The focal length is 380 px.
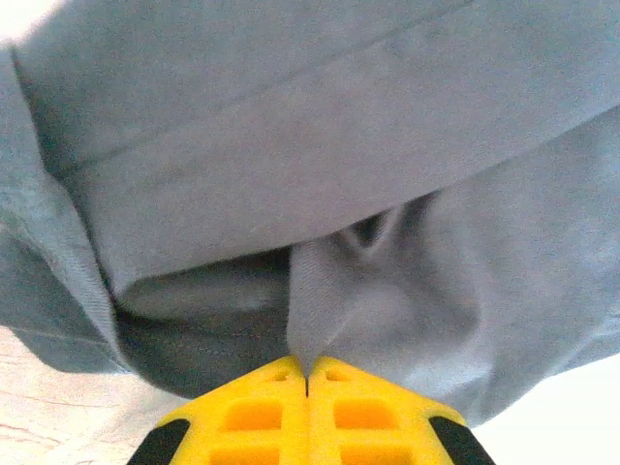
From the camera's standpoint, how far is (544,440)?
8.22 inches

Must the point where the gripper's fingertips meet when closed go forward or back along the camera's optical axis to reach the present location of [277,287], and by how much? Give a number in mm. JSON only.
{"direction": "forward", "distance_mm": 23}

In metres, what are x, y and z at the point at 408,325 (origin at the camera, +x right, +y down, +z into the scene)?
(0.035, 0.031, 0.127)

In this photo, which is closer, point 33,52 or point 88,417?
point 33,52

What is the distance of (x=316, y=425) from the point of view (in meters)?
0.06

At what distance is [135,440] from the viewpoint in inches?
5.41

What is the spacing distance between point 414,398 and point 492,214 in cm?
9.0

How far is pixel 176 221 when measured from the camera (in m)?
0.10

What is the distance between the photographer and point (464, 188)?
0.13 metres

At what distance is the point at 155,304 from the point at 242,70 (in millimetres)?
69

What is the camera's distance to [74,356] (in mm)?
115

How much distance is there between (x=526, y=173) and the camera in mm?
138

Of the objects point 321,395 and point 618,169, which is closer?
point 321,395

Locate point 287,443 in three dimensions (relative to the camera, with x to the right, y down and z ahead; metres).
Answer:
(-0.003, 0.031, 0.057)

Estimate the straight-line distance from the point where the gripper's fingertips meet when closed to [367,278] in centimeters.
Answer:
4.1

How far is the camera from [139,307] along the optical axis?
106 mm

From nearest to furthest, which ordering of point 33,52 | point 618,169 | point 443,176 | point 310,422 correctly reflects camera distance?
point 310,422 → point 33,52 → point 443,176 → point 618,169

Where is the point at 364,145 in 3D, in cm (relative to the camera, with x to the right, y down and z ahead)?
(1.7, -2.5, 11.0)

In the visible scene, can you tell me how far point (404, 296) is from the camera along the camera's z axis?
0.423ft

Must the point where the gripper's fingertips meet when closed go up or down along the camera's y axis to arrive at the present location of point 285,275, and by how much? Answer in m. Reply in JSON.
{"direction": "up", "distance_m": 0.022}

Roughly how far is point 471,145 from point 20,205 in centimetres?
12.6

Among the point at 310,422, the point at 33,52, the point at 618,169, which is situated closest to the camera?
the point at 310,422

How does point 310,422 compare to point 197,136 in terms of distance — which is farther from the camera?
point 197,136

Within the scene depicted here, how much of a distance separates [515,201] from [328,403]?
11.0cm

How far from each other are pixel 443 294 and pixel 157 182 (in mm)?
100

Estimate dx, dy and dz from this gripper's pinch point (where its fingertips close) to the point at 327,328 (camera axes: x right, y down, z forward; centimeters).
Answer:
(0.6, -1.0, 1.0)

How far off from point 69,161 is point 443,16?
11.2 cm
